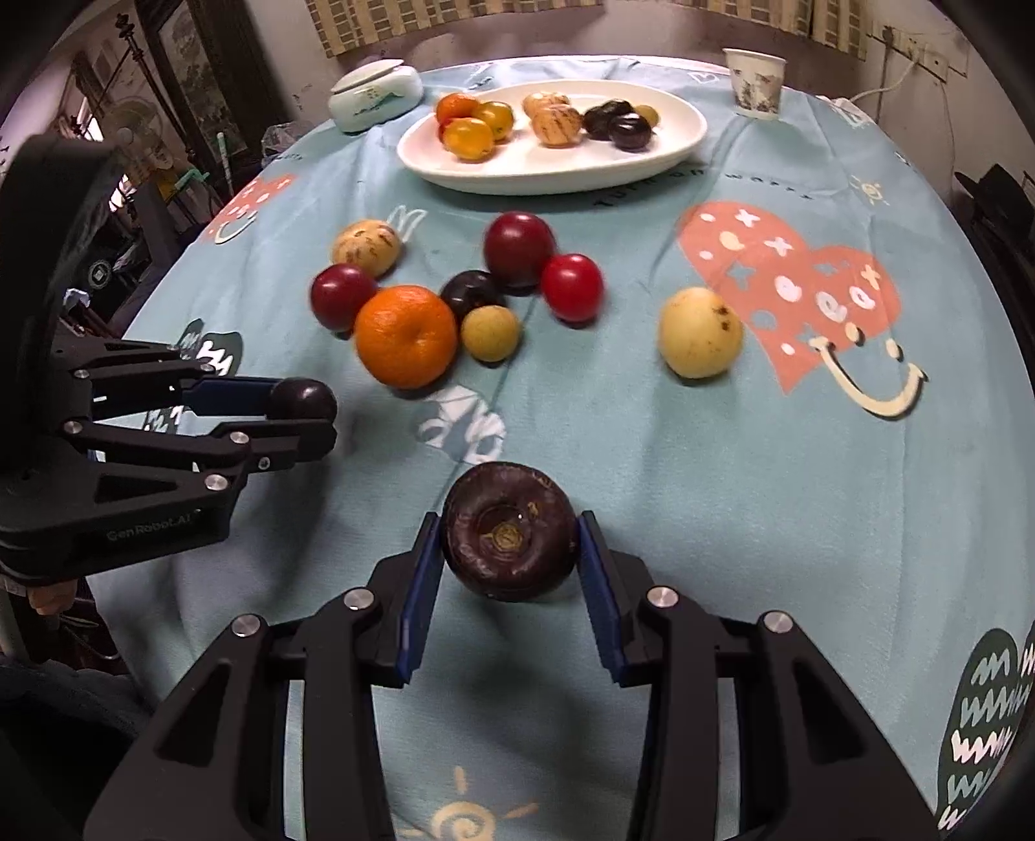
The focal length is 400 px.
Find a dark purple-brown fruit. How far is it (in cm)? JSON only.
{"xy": [512, 530], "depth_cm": 10.6}
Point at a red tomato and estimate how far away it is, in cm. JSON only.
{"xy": [573, 281], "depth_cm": 16.8}
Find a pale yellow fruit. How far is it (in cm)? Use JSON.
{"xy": [698, 331], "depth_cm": 13.5}
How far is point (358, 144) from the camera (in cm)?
37.2
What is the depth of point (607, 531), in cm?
13.8
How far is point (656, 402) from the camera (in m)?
0.158
